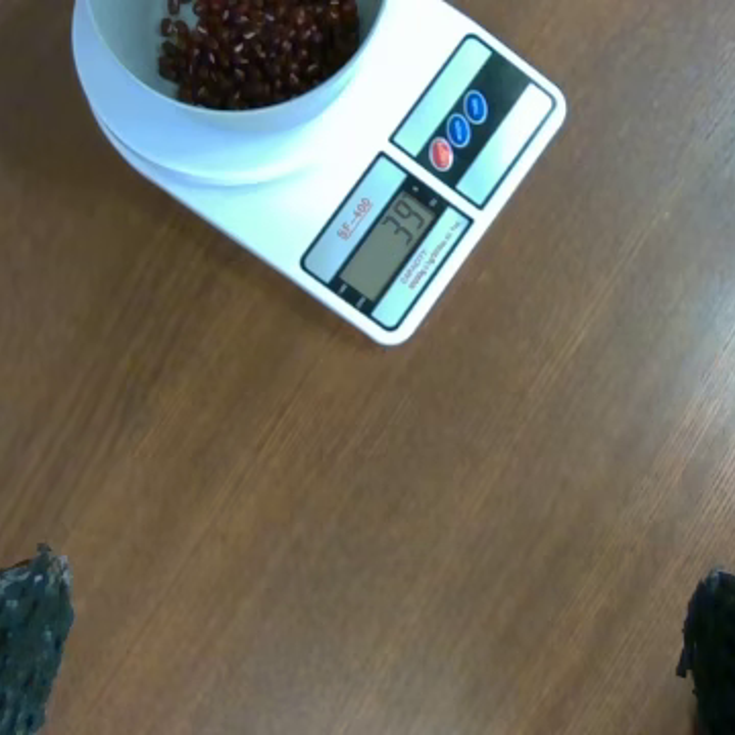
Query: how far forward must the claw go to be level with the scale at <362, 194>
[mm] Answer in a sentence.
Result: The scale at <362, 194> lies ahead of the gripper tips, along the gripper axis, by 247 millimeters.
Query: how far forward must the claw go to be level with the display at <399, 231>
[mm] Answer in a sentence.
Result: The display at <399, 231> lies ahead of the gripper tips, along the gripper axis, by 241 millimeters.
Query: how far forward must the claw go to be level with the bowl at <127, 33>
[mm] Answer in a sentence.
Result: The bowl at <127, 33> lies ahead of the gripper tips, along the gripper axis, by 240 millimeters.
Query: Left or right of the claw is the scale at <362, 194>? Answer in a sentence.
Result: From the hand's current position, the scale at <362, 194> is to the left.
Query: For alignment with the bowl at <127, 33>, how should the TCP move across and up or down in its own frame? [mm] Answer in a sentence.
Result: The in-plane displacement from the gripper axis to the bowl at <127, 33> amounts to 110 millimeters left and 77 millimeters up.
